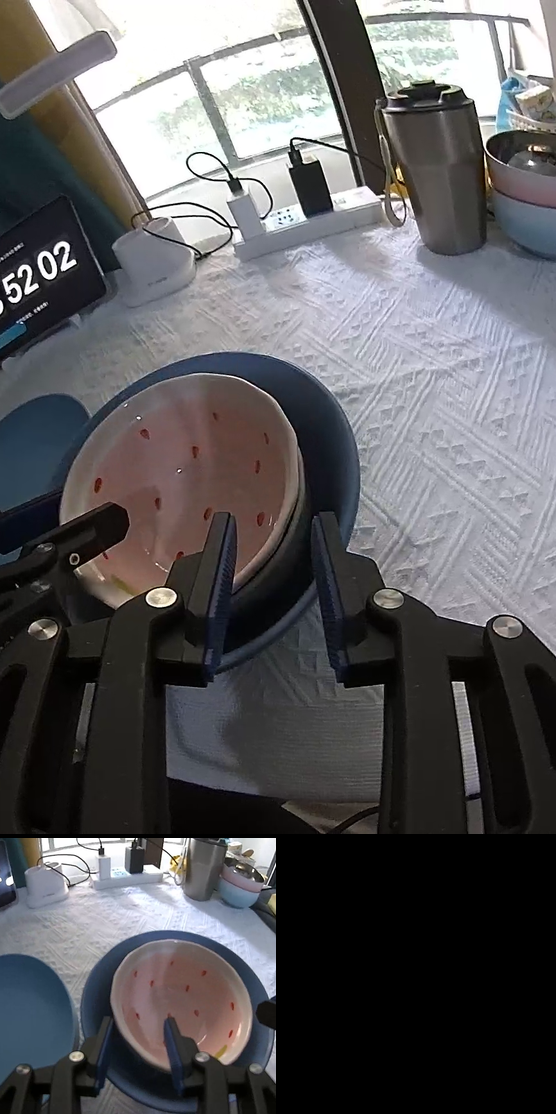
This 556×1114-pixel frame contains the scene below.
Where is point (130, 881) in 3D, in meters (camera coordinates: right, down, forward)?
(-0.019, -0.235, 0.410)

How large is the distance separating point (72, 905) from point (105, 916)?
87 mm

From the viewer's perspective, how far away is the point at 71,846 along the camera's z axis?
1.481m

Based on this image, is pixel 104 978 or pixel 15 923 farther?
pixel 15 923

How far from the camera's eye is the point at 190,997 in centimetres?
16.9

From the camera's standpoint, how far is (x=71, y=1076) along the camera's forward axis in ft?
0.211

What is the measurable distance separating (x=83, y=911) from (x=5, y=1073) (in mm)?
306

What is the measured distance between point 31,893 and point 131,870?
9.86 inches

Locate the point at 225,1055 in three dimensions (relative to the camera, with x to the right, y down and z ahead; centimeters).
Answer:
(6.4, 5.8, 11.3)

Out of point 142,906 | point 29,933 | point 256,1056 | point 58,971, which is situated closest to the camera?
point 256,1056

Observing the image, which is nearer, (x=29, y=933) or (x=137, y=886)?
(x=29, y=933)

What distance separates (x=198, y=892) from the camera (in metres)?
0.380

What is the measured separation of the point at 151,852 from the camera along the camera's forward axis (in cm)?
50.7

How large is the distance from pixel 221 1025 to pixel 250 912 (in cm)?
39.2

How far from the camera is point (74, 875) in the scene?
427 mm

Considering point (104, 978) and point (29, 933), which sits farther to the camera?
point (29, 933)

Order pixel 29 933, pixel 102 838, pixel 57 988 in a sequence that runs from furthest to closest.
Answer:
pixel 102 838, pixel 29 933, pixel 57 988

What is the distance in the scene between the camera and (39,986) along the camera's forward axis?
201 mm

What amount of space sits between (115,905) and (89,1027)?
29.7cm

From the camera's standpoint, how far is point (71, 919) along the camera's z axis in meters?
0.317

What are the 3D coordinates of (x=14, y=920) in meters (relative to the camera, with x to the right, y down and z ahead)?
(-0.260, -0.117, 0.307)

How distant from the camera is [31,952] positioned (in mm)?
260

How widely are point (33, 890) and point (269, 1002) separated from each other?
0.463m
